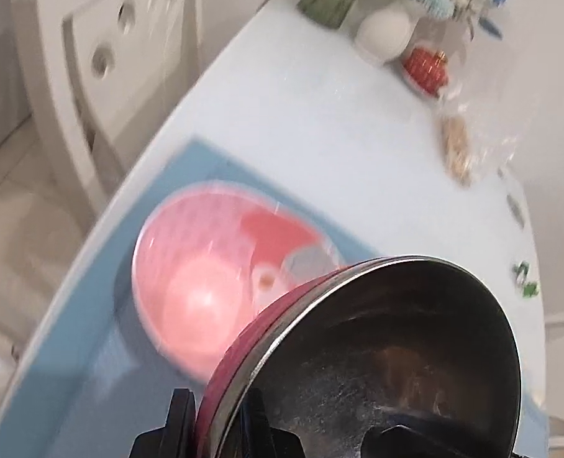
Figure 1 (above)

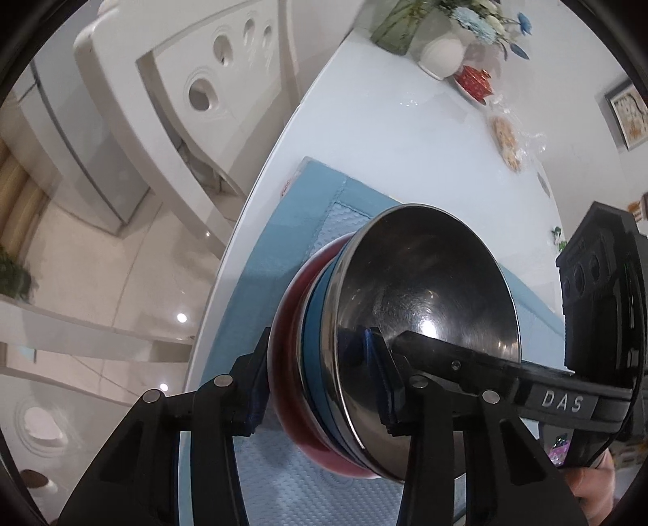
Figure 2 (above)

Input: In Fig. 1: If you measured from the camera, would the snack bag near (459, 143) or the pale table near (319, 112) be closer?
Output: the pale table
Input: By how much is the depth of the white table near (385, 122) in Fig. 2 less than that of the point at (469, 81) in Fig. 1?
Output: 43.4 cm
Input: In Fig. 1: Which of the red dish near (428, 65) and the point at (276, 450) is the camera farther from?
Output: the red dish near (428, 65)
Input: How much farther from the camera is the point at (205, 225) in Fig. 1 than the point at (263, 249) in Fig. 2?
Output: 10.7 cm
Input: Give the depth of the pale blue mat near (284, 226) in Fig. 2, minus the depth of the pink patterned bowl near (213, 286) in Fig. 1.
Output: -10.8 cm
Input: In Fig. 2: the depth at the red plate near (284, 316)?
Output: approx. 11.4 cm
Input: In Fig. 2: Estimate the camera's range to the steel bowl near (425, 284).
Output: approx. 15.1 cm
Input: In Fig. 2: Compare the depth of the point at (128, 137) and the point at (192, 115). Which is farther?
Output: the point at (192, 115)
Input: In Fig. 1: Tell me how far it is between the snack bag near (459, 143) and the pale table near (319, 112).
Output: approx. 30.3 cm
